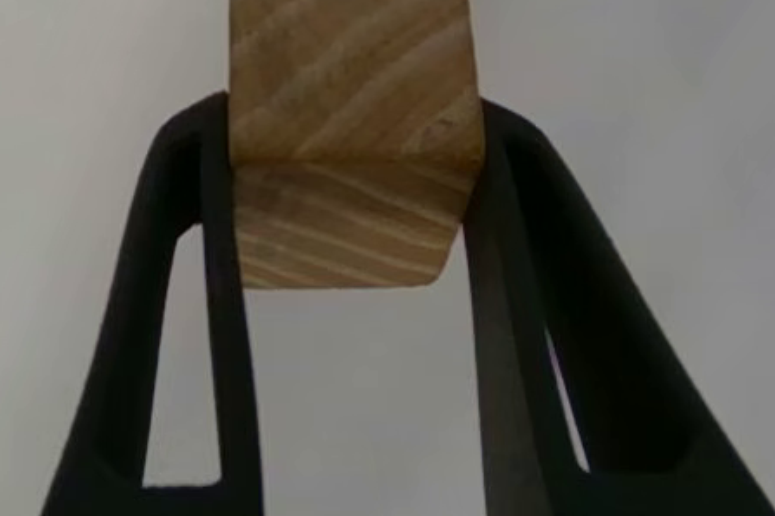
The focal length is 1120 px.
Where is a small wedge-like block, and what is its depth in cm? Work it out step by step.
Position in the image: (349, 83)
Opposite edges: (229, 85), (477, 85)
Size in the image = 477 − 229 = 248 px
True size ≈ 2.6 cm
Distance = focal length × true size / size in the image = 1120 × 2.6 / 248 = 11.7 cm
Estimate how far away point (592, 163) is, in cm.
28.6
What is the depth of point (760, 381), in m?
0.310
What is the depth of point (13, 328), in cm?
31.3
